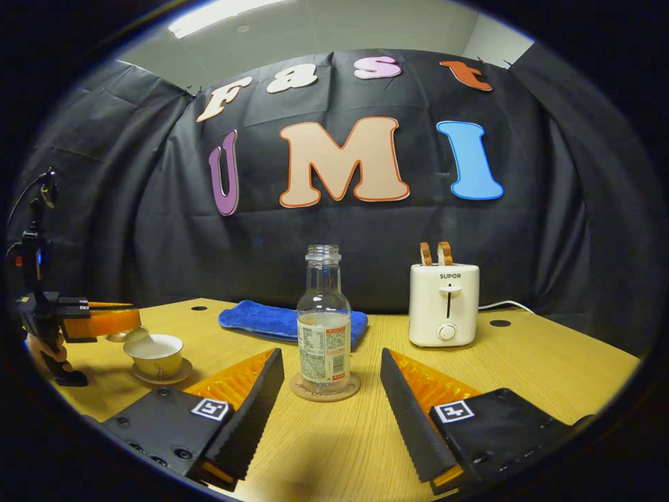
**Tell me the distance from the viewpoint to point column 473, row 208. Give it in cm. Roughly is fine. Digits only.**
50

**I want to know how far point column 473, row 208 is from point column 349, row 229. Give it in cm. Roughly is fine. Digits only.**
35

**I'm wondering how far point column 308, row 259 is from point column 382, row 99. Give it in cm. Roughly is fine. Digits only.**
68

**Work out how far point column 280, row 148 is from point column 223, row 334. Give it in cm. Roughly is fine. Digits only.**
65

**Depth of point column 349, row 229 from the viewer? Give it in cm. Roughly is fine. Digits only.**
60

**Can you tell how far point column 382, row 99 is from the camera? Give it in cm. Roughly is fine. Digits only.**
56

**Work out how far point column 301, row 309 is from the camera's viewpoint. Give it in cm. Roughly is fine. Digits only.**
23

